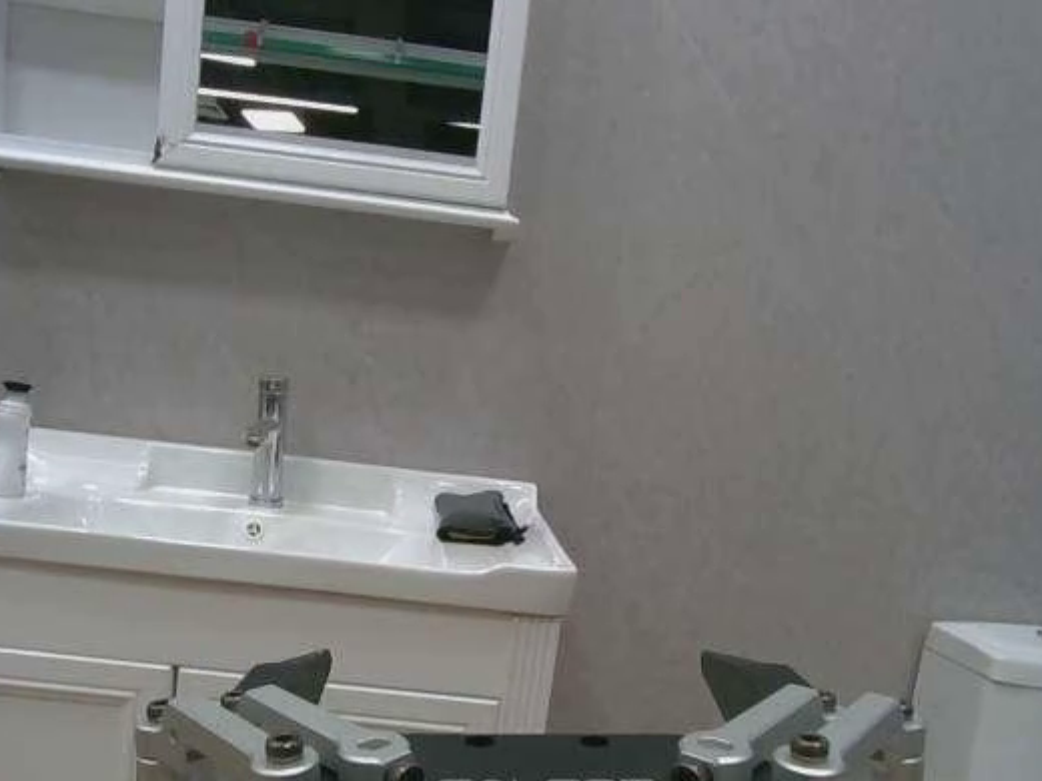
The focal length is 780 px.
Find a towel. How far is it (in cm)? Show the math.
Position in the image: (479, 517)
Edges: (436, 520), (514, 516)
Span in the image = √((514 − 436)² + (520 − 516)²) = 78 px
True span ≈ 11.1 cm
Depth = focal length × true span / span in the image = 780 × 11.1 / 78 = 111.0 cm
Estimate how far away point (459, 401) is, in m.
1.209
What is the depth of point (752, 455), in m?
1.229
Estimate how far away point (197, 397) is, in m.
1.194
